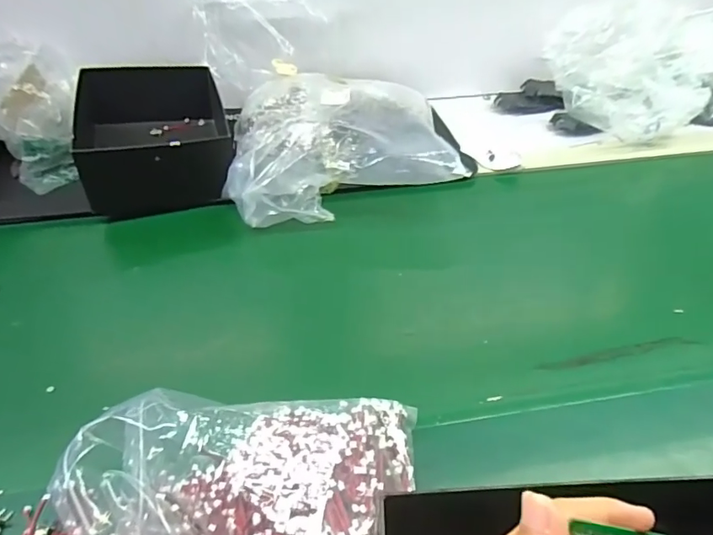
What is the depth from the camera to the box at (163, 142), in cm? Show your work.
Edge pixels: (72, 142), (233, 142)
Physical size across the view ≈ 22.8 cm
Size in the image = 233 - 72 = 161 px
Focal length ≈ 500 px
Distance from the camera = focal length × physical size / size in the image = 500 × 22.8 / 161 = 70.8 cm
